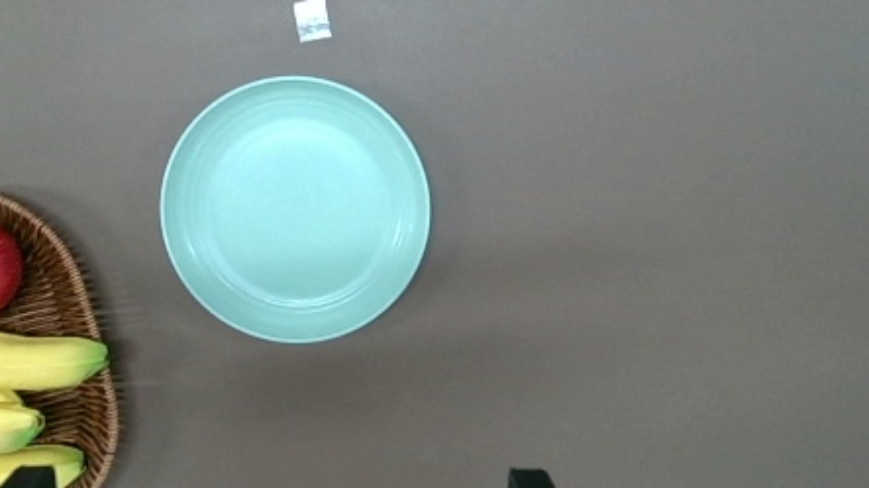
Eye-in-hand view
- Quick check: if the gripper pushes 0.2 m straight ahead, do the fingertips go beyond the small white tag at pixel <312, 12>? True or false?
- false
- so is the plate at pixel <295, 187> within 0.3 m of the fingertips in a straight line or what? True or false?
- false
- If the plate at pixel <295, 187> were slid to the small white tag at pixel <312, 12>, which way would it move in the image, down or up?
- up
